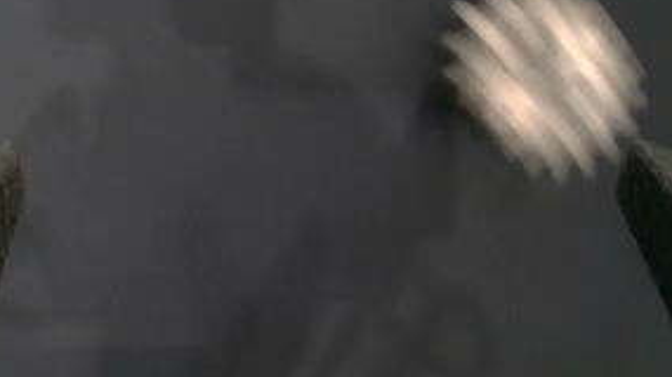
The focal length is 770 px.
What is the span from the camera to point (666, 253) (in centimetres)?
11.4

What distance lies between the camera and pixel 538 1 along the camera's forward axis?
199 mm

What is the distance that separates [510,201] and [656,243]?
12.5 centimetres

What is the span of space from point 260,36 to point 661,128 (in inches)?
4.92

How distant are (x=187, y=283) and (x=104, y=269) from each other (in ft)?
0.08

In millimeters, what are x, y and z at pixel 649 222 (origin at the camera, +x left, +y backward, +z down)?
(-46, -120, 5)

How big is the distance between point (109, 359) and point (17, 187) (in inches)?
5.23

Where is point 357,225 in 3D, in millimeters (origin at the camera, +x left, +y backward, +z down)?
(-6, -235, 11)

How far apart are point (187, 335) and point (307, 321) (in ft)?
0.12

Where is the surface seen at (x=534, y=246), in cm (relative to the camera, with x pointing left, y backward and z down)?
(-6.1, -24.8, 1.8)

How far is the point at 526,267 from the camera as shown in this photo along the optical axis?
250 mm

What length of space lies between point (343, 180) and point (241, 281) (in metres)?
0.04

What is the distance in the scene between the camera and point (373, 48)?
0.719 ft

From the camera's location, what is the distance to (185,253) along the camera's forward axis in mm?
228

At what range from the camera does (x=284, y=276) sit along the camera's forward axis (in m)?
0.24

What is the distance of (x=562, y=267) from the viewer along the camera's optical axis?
253 mm

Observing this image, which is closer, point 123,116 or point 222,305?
point 123,116

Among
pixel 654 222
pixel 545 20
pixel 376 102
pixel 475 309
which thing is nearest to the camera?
pixel 654 222

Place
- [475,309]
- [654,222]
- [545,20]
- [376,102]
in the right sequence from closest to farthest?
[654,222] < [545,20] < [376,102] < [475,309]

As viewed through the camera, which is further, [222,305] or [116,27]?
[222,305]

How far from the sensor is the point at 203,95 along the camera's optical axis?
0.703 feet

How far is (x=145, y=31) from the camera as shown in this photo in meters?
0.21

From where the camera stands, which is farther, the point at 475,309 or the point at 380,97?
the point at 475,309
